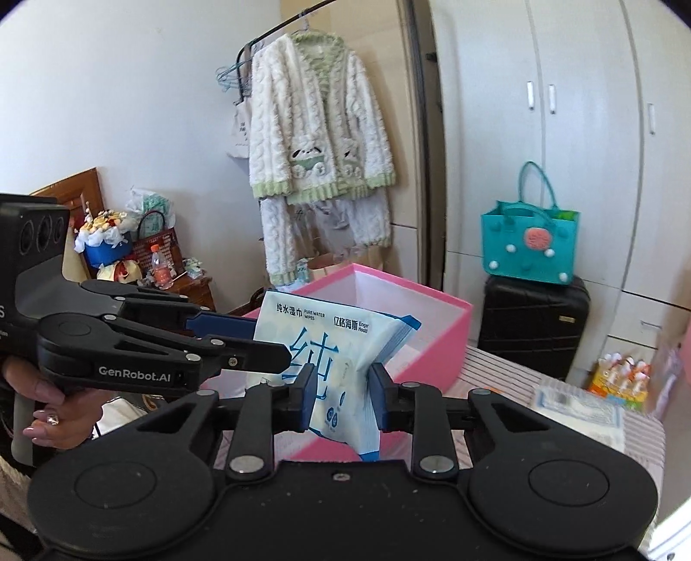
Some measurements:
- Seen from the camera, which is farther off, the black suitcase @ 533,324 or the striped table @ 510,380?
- the black suitcase
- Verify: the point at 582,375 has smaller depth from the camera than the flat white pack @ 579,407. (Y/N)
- N
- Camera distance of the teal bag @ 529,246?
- around 80.0 cm
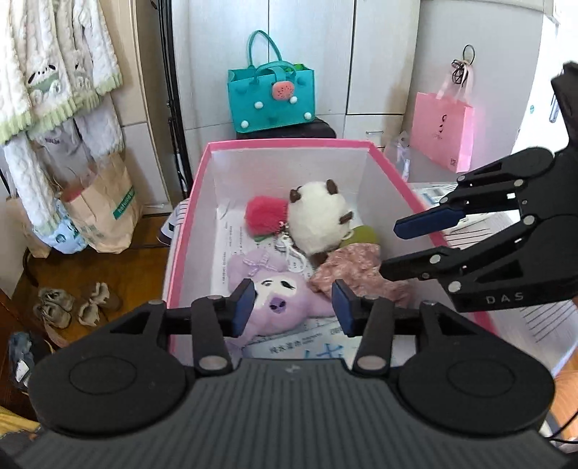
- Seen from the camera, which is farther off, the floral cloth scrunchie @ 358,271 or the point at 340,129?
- the point at 340,129
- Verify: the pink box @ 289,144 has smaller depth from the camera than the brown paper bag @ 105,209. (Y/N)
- Y
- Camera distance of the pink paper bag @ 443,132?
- around 89.5 cm
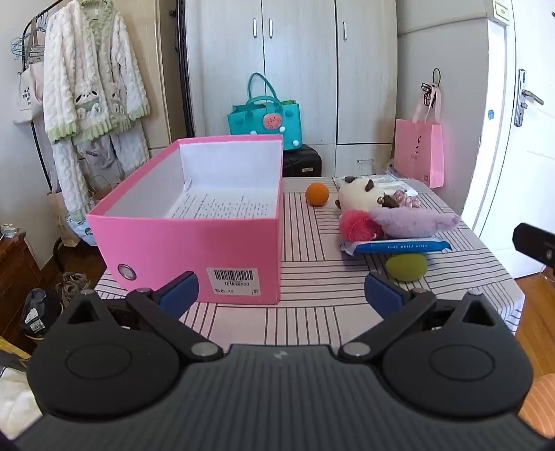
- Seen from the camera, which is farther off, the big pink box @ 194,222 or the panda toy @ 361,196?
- the panda toy
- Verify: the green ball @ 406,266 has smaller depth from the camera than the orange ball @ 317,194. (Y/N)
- Y
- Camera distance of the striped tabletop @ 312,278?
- around 30.2 cm
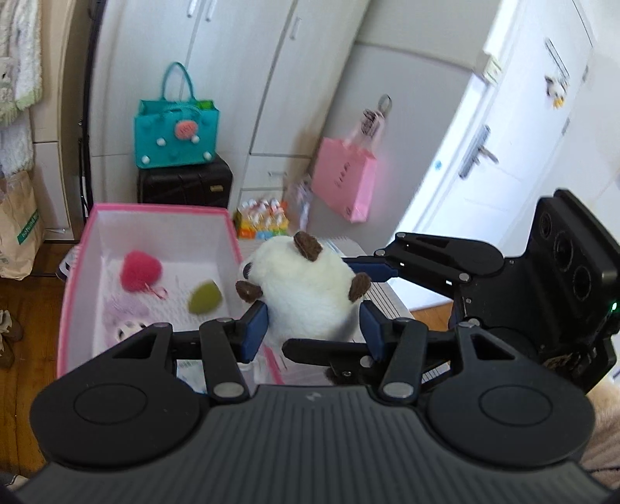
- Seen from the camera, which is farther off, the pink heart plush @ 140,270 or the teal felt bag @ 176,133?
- the teal felt bag
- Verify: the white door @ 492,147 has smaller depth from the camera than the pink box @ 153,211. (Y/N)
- N
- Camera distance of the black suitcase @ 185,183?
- around 92.9 cm
